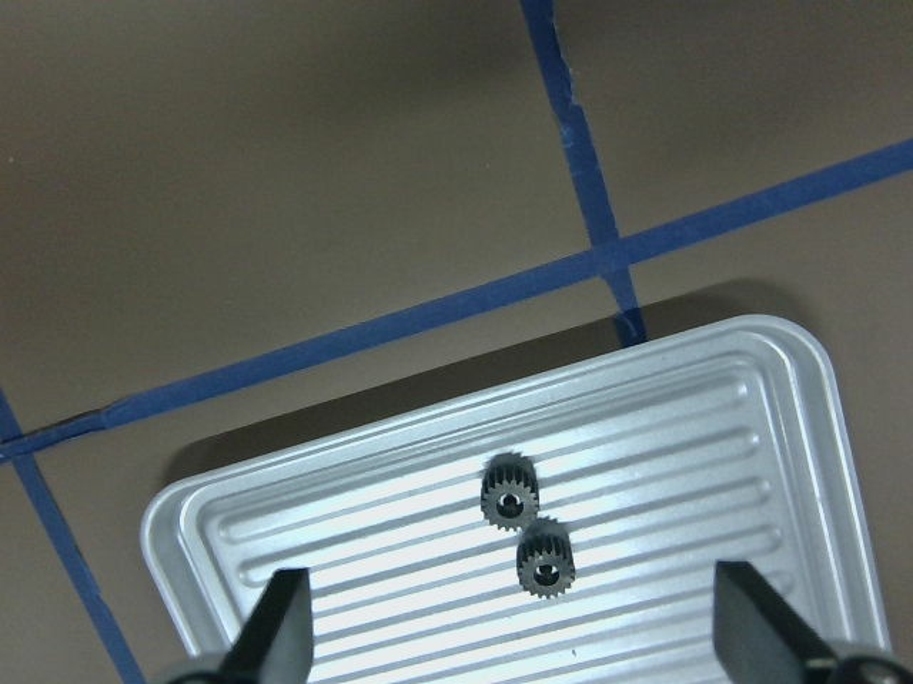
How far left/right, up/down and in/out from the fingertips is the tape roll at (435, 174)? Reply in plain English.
I don't see a tape roll.
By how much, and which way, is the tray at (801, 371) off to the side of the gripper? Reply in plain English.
I'd say 0.107 m right.
